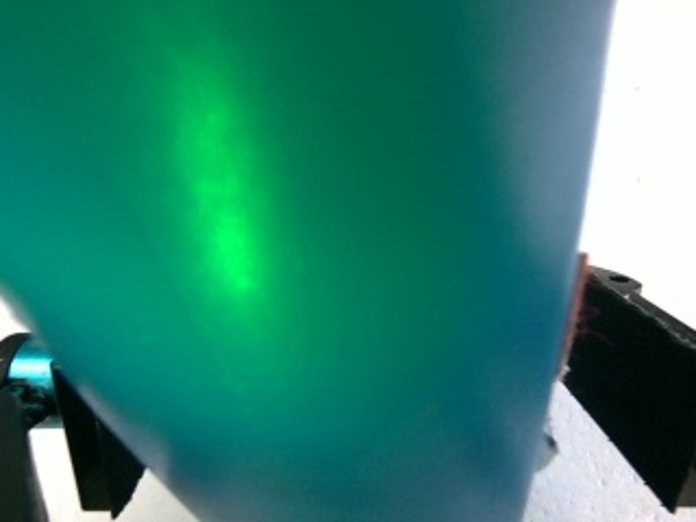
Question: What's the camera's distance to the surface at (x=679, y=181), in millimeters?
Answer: 198

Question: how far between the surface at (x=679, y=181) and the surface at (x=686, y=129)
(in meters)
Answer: 0.038

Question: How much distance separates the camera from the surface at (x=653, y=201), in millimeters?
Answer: 194

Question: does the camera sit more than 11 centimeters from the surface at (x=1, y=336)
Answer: yes

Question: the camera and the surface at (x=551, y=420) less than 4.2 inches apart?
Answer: no

